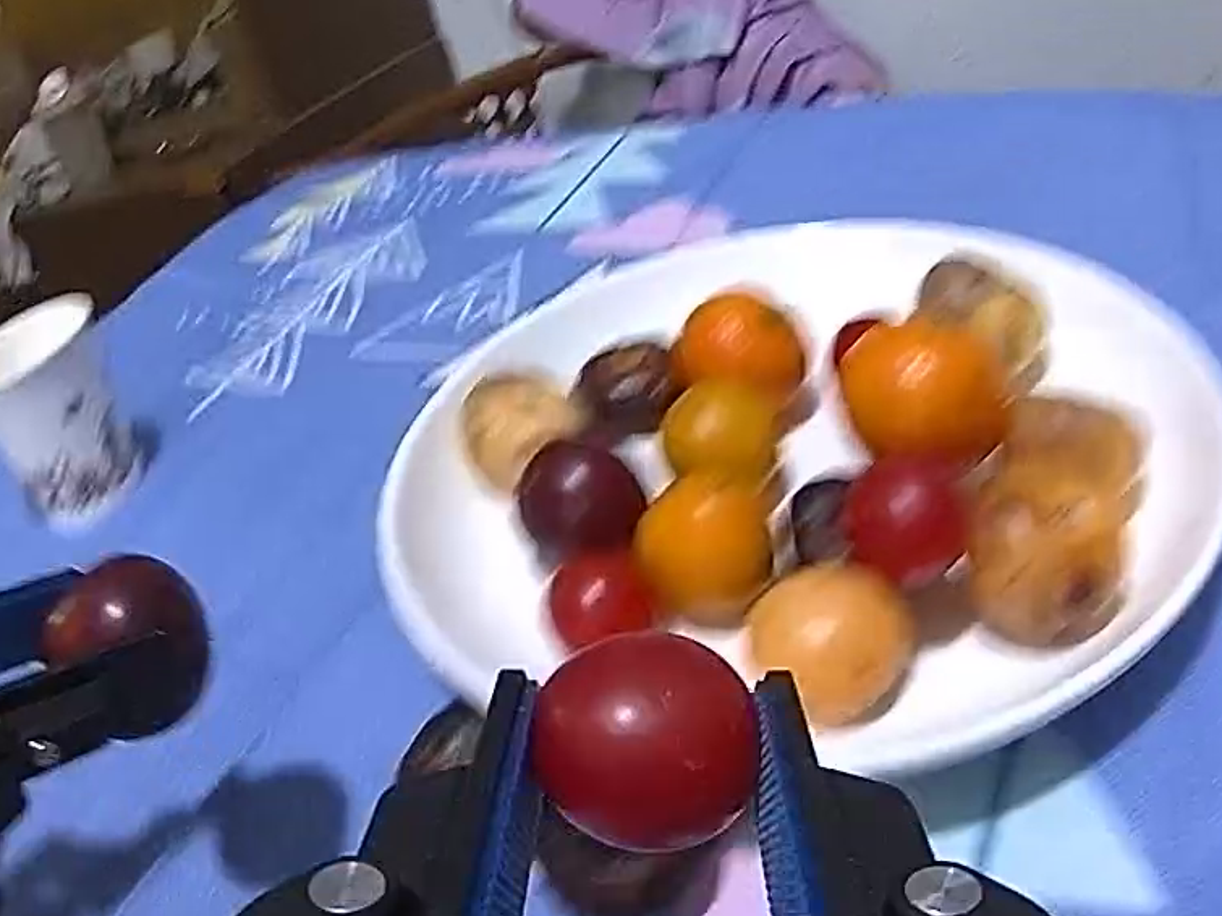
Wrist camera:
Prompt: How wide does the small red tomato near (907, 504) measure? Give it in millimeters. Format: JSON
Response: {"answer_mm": 30}

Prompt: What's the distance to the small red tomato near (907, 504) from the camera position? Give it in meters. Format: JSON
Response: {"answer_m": 0.228}

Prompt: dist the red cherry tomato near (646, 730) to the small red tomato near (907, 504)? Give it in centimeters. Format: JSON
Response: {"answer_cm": 13.2}

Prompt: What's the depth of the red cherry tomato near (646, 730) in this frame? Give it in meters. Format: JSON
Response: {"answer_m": 0.112}

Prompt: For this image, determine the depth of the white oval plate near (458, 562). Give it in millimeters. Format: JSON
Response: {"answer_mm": 293}

